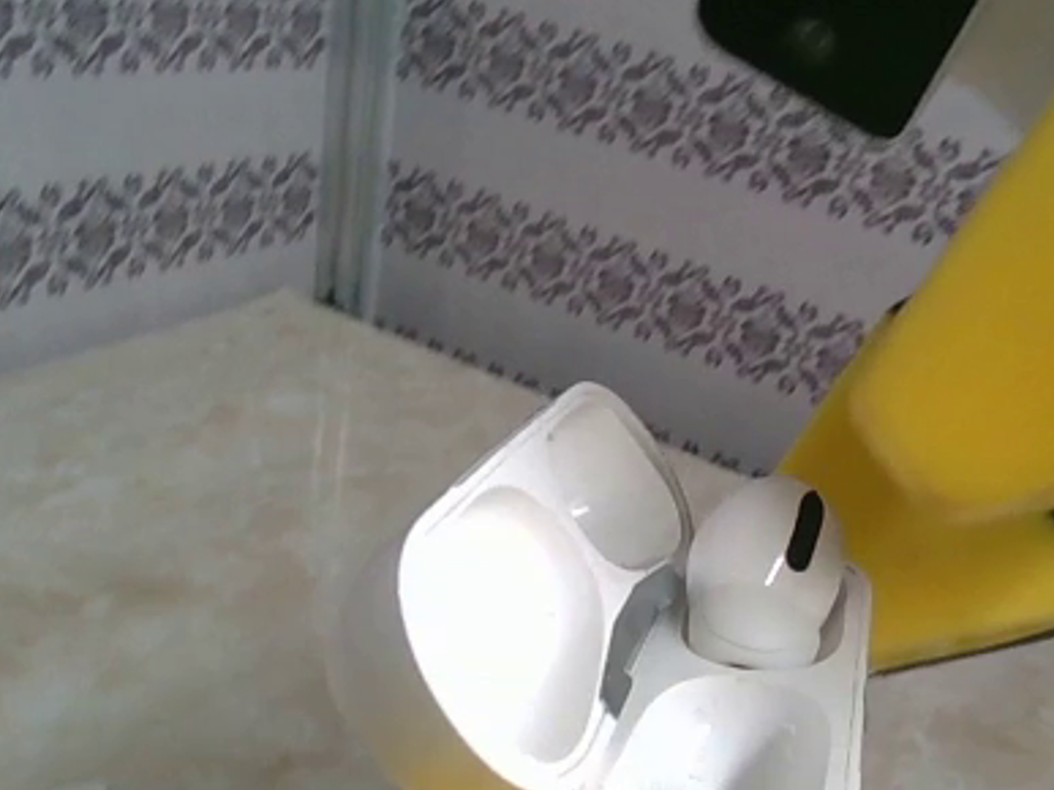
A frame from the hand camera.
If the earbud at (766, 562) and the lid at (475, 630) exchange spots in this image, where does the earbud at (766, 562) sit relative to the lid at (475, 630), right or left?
left

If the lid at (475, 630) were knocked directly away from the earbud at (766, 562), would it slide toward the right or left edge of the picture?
left

